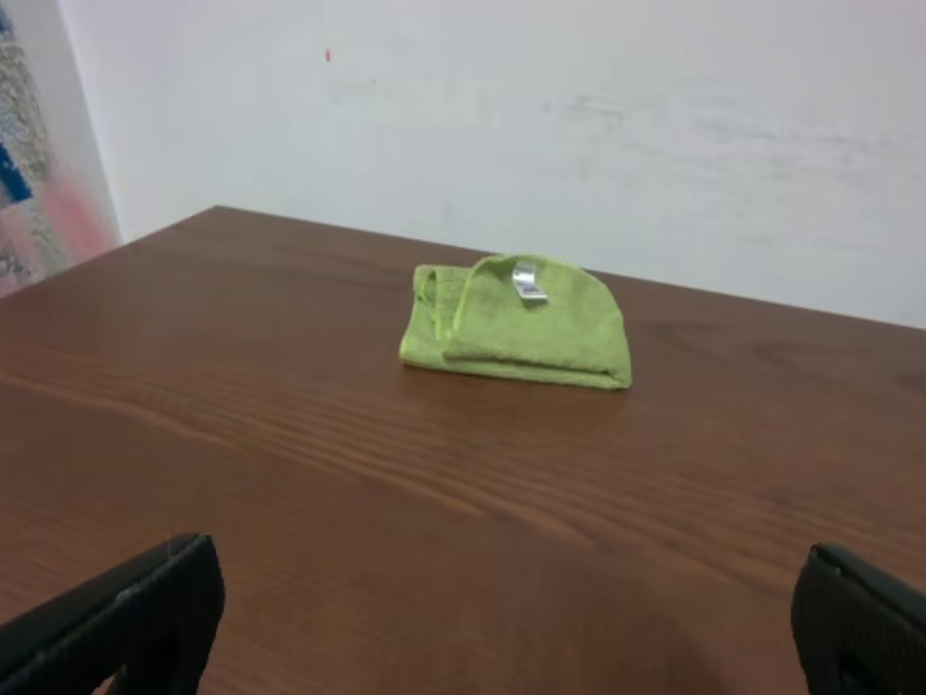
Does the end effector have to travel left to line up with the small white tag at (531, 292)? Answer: No.
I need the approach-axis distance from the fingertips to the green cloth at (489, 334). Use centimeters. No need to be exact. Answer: 34 cm.
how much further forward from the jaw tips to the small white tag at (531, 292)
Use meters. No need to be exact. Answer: 0.39 m.
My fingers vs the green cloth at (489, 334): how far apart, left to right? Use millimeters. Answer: Left: 12 mm.
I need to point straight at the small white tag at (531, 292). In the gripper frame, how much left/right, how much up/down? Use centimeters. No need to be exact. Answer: Right: 2 cm, down: 10 cm.
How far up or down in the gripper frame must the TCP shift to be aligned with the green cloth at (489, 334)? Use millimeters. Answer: Down: 120 mm.
